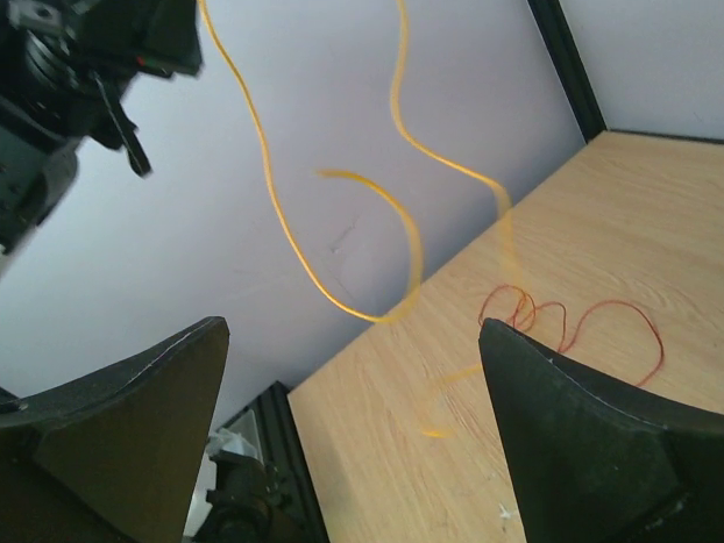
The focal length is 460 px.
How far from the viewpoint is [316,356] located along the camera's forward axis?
0.833m

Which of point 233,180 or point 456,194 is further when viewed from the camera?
point 456,194

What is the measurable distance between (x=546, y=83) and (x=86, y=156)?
72.1cm

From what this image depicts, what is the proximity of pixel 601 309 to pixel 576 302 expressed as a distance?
32mm

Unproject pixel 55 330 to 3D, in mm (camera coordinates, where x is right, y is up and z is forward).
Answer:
(-456, -89, 678)

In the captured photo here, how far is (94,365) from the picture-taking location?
0.716 m

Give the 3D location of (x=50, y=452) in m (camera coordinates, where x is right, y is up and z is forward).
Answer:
(-0.046, -0.027, 0.067)

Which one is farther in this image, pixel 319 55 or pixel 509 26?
pixel 509 26

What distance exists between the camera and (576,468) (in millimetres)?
82

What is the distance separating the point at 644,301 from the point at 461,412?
9.45 inches

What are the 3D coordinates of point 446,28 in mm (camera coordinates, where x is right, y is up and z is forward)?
(128, 368, 686)

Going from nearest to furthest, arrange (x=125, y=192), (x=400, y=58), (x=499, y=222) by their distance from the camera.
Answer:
1. (x=125, y=192)
2. (x=400, y=58)
3. (x=499, y=222)

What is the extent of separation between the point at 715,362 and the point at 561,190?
15.05 inches

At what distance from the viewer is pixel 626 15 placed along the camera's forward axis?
61.8 centimetres

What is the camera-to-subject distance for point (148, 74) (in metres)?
0.227

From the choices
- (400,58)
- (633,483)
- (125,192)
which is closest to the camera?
(633,483)

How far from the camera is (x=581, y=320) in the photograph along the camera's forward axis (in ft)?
1.744

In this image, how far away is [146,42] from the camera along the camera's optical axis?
205mm

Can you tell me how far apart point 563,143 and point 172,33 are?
78.4 cm

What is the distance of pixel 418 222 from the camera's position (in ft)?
2.615

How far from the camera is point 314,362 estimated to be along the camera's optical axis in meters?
0.837

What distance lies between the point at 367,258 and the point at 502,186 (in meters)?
0.278

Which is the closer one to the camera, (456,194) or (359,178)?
(359,178)
